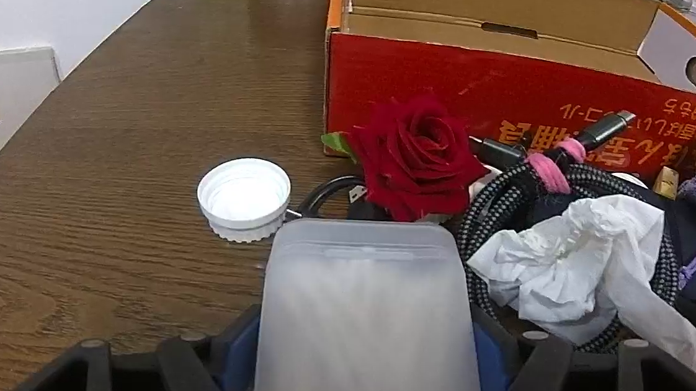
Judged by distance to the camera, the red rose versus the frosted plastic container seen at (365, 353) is farther.
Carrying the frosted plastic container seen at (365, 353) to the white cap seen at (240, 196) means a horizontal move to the left in the frame.
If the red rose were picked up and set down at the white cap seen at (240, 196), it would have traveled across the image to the left.
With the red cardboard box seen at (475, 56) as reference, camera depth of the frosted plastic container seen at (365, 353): closer.
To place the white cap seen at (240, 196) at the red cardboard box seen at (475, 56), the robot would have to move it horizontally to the right in the image.
